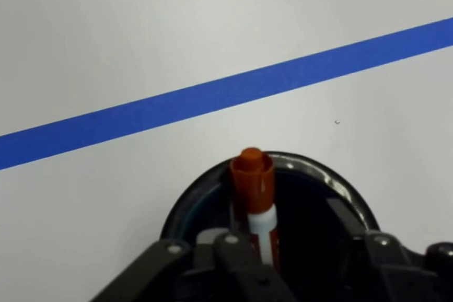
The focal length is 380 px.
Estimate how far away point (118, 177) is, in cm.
26.2
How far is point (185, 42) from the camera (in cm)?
29.1
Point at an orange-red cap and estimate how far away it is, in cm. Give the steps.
Pixel: (251, 166)
Endpoints: (247, 148), (262, 212)
Span in pixels = √((262 − 247)² + (212 − 148)²) = 66 px
Real span ≈ 2.7 cm
Depth = focal length × real span ÷ span in pixels = 380 × 2.7 ÷ 66 = 15.5 cm
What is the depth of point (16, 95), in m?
0.270
